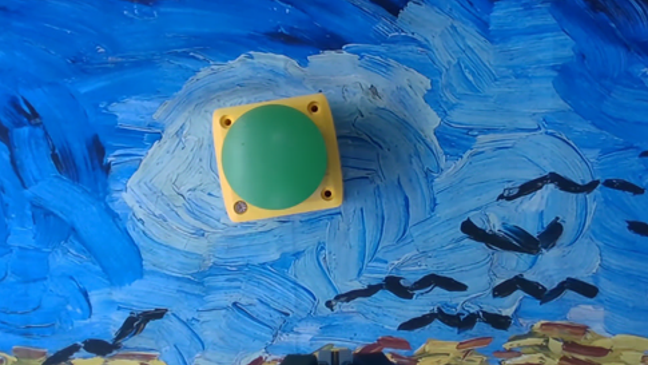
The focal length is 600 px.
(1) I'm wondering how far point (x=396, y=30) is from point (x=446, y=38). (in m) Reply in plain English.
Solution: Best guess: 0.036 m.
(2) Distance of point (x=23, y=260) relative to point (x=461, y=217)? (in m) Reply in plain English.
Solution: About 0.309 m.
(3) For this image, determine the depth of point (x=446, y=38). (in m) Reply in plain English.
Solution: I'd estimate 0.428 m.
(4) Is point (x=396, y=30) more distant from the camera than 0.31 m?
Solution: yep
(5) What's the 3D distance point (x=442, y=265) to point (x=408, y=16)? (in m) Reply in plain English.
Solution: The distance is about 0.178 m.
(6) Report the depth value at point (x=461, y=217). (in m) Reply in plain English.
Solution: The camera is 0.424 m from point (x=461, y=217).
(7) Point (x=442, y=265) — depth? (in m) Reply in plain English.
Solution: It's roughly 0.424 m from the lens.
